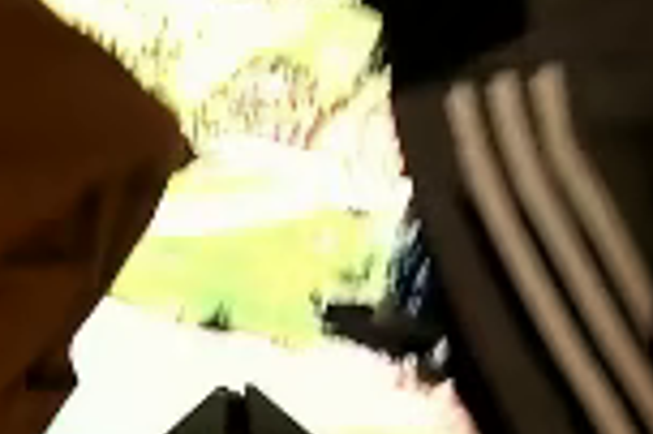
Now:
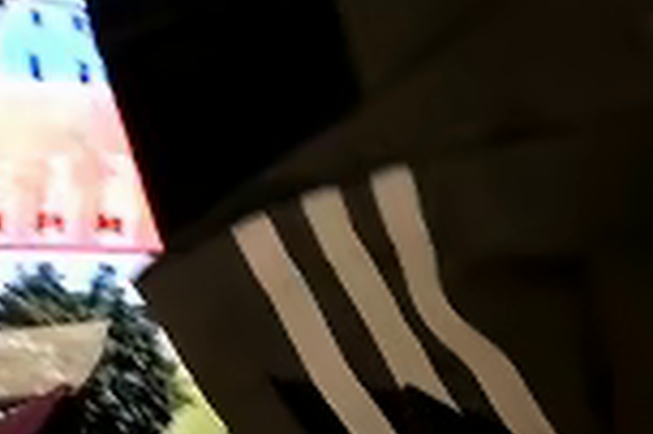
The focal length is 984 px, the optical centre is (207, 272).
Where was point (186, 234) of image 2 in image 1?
[420, 79]
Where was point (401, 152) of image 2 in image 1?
[560, 54]
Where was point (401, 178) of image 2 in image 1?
[558, 67]
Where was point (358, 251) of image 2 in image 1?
[526, 104]
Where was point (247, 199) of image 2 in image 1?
[461, 66]
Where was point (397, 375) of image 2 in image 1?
[530, 192]
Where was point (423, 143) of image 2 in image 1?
[573, 51]
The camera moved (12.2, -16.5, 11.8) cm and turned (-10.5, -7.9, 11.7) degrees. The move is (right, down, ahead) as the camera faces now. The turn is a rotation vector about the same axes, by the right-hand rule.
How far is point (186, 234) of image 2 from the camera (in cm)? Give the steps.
In image 1: (420, 79)
Lens distortion: small
Without the rotation = (420, 79) rotated by (10.5, 7.9, -11.7) degrees = (516, -188)
Disparity in y = -188 - 234 = -422 px
Pixels from centre = -188 - 272 = -460 px
Depth = (focal length · move down - pixels from centre · move ahead) / disparity = (984 · (-16.5) - (-460) · 11.8) / (-422) = (-16236 - (-5428)) / (-422) = -10808 / (-422) = 25.6 cm
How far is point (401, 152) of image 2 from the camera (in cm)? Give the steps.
In image 1: (560, 54)
Lens distortion: small
Without the rotation = (560, 54) rotated by (10.5, 7.9, -11.7) degrees = (673, -258)
Disparity in y = -258 - 152 = -410 px
Pixels from centre = -258 - 272 = -530 px
Depth = (focal length · move down - pixels from centre · move ahead) / disparity = (984 · (-16.5) - (-530) · 11.8) / (-410) = (-16236 - (-6254)) / (-410) = -9982 / (-410) = 24.3 cm
